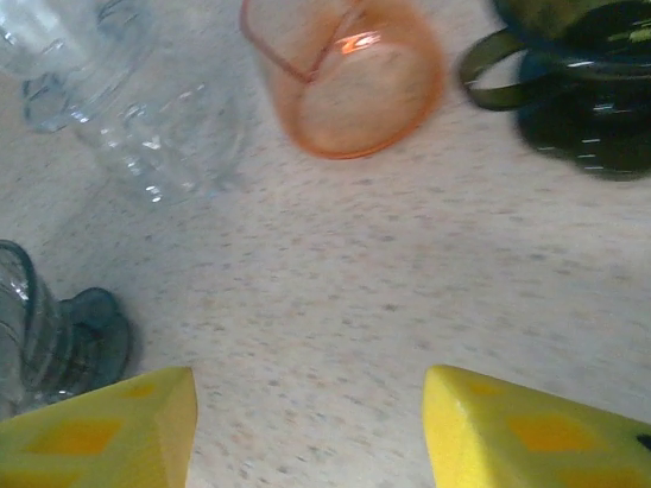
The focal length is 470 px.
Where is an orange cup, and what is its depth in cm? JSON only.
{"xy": [347, 59], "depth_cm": 31.4}
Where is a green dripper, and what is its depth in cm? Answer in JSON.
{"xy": [585, 36], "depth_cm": 21.3}
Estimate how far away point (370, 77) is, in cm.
29.8
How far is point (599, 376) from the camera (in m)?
0.181
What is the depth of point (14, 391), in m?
0.216
